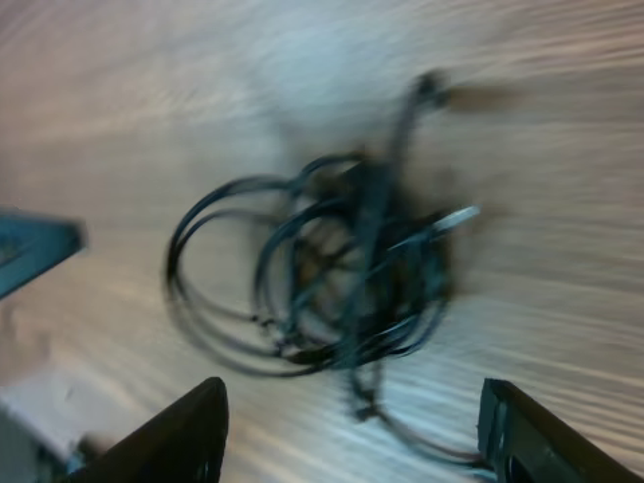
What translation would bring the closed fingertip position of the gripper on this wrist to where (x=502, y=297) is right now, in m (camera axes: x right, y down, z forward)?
(0.072, -0.010, 0.093)

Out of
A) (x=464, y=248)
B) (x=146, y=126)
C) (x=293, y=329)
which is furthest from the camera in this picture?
(x=146, y=126)

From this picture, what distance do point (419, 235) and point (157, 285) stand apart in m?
0.26

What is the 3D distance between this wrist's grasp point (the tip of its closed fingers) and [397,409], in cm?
15.7

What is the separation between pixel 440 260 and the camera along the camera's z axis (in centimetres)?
20.5

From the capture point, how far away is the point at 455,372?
20.9cm

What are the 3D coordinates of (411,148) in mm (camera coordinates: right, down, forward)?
(43, -45, 205)

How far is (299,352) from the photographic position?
10.71 inches

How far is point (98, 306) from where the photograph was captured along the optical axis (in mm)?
464

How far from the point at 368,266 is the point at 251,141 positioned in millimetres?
116

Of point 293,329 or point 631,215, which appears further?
point 293,329

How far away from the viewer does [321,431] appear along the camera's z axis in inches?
10.99

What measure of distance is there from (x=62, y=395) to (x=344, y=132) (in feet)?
1.81

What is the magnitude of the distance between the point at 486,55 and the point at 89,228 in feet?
1.34

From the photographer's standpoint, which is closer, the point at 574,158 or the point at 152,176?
the point at 574,158

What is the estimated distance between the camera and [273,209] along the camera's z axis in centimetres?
27.4

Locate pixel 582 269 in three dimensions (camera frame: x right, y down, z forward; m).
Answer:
(0.104, 0.011, 0.164)

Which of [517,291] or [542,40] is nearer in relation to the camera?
[542,40]

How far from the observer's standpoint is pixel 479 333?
0.20 metres

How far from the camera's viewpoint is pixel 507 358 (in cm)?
19.1

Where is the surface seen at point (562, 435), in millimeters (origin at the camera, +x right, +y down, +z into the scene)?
(38, 30, 64)

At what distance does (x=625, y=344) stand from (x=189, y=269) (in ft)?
0.94

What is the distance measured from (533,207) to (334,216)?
0.338 feet

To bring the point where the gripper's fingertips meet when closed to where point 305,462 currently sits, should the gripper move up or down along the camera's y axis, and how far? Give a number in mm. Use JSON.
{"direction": "down", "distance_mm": 114}

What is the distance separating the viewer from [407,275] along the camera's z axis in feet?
0.69

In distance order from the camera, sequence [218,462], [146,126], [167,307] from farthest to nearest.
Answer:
1. [167,307]
2. [146,126]
3. [218,462]

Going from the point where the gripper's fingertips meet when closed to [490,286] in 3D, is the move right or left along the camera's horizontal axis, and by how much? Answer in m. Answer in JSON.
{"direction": "right", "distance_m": 0.068}
